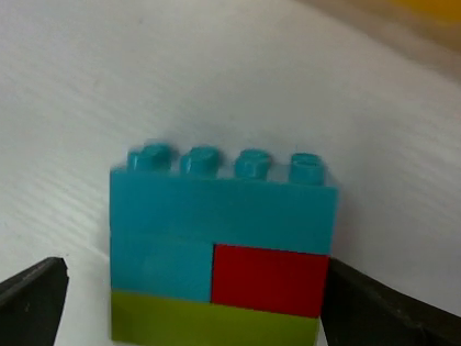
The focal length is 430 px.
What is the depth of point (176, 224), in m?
0.126
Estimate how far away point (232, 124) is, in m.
0.146
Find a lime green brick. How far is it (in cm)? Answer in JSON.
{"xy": [276, 341], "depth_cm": 12.9}
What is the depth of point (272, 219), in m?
0.120
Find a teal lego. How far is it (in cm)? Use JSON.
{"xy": [251, 202], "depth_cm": 12.0}
